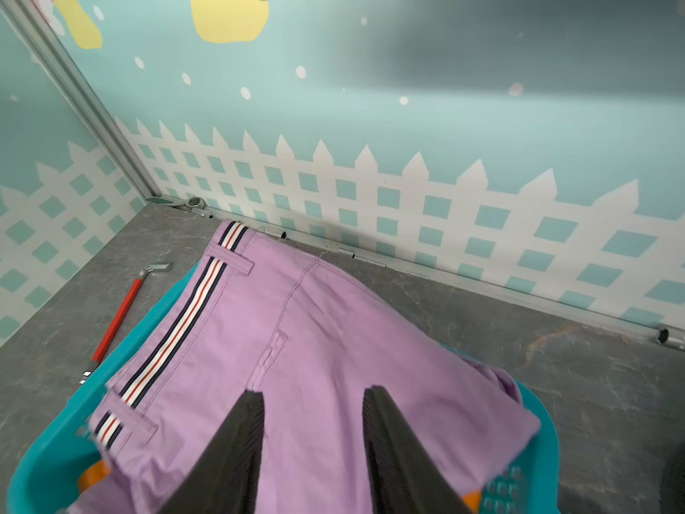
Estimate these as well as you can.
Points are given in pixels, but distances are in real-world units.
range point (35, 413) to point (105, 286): 7.3 inches
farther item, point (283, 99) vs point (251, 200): point (251, 200)
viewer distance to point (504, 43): 9.5 inches
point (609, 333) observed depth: 14.1 inches
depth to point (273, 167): 17.0 inches
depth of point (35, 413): 13.3 inches
